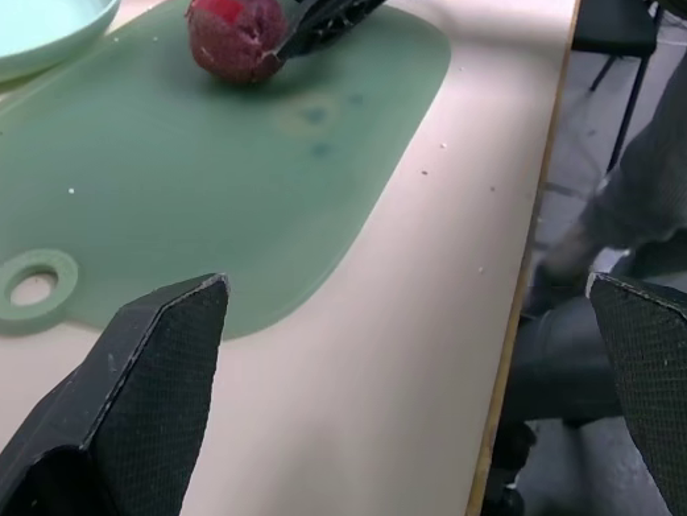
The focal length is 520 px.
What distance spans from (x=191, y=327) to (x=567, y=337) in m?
0.415

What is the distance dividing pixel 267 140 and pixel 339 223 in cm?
6.9

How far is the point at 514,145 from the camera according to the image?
0.938ft

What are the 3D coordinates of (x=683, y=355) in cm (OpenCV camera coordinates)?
(4.8, 1.4, 7.2)

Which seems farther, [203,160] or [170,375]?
[203,160]

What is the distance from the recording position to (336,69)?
0.320 metres

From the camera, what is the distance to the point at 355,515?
15.8 centimetres

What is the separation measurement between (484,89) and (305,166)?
0.453ft

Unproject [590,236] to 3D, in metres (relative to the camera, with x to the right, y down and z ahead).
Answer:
(0.412, -0.035, 0.858)

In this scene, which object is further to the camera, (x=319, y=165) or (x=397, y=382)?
(x=319, y=165)

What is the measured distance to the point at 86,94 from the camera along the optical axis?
11.35 inches

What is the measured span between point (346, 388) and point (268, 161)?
127mm

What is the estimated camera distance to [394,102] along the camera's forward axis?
0.994ft

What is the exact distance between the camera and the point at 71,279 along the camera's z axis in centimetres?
20.6

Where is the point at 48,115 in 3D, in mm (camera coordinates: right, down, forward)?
(-154, -74, 274)

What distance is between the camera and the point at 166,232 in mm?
226

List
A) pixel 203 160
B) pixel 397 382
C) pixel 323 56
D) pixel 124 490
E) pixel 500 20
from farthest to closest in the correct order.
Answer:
1. pixel 500 20
2. pixel 323 56
3. pixel 203 160
4. pixel 397 382
5. pixel 124 490

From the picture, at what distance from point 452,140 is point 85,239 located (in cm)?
18.9

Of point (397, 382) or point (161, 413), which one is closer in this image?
point (161, 413)

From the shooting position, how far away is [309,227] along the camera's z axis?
23.4 centimetres

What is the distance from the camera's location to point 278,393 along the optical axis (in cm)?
18.1

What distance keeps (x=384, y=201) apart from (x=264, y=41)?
109 millimetres

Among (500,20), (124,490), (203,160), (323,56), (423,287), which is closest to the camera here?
(124,490)
